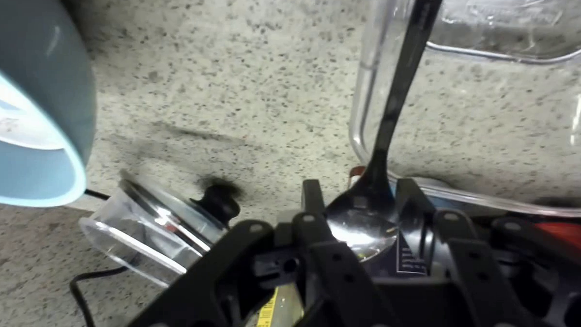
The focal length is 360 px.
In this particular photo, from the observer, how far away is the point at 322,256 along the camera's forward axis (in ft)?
0.32

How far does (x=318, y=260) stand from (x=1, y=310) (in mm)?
535

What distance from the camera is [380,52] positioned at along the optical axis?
0.21 m

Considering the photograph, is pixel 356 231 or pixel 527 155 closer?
pixel 356 231

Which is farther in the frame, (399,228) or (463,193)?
(463,193)

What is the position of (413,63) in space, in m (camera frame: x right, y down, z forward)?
(0.049, -0.040, 0.141)

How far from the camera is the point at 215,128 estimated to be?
30.0 centimetres

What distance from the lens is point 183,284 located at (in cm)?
9.3

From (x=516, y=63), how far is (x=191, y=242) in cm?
25.0

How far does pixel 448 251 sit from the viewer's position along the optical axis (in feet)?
0.34

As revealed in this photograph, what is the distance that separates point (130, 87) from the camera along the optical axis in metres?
0.28

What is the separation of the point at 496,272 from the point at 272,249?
0.211ft

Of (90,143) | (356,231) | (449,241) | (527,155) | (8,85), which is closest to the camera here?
(449,241)

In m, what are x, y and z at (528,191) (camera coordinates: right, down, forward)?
(0.194, 0.023, 0.286)

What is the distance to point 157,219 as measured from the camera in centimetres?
28.9

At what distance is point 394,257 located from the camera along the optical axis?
10.50 inches

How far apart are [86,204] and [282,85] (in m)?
0.40

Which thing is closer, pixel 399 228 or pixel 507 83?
pixel 399 228

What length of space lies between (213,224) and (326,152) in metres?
0.12

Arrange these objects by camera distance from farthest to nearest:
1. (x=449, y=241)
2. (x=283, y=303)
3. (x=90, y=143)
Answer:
(x=283, y=303) > (x=90, y=143) > (x=449, y=241)

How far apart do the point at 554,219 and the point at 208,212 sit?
30.0cm

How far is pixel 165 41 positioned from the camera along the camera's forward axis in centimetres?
23.3

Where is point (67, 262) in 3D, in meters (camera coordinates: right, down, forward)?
(-0.302, 0.134, 0.486)
